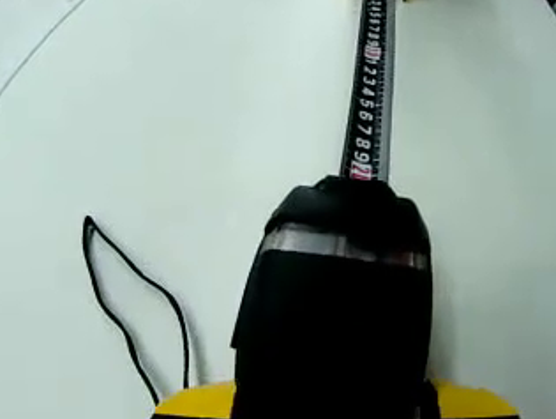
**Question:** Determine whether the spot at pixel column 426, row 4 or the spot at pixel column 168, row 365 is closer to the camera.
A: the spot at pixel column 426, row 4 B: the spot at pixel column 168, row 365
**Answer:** B

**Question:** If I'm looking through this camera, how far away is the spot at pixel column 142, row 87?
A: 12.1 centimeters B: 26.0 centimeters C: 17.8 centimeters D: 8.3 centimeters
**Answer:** B

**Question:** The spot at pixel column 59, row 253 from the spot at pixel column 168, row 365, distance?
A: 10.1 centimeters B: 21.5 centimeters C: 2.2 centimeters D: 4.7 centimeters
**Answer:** A

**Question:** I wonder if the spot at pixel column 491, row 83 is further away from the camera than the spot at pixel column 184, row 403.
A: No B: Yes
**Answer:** B

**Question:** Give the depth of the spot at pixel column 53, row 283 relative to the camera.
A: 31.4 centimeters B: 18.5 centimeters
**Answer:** B

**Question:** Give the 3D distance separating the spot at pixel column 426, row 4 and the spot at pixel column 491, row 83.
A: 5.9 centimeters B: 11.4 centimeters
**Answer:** B

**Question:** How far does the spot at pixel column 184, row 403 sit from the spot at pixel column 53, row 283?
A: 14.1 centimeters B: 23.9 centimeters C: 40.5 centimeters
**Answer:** A

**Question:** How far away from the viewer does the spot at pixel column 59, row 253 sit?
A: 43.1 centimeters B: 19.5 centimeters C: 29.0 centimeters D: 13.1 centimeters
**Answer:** B

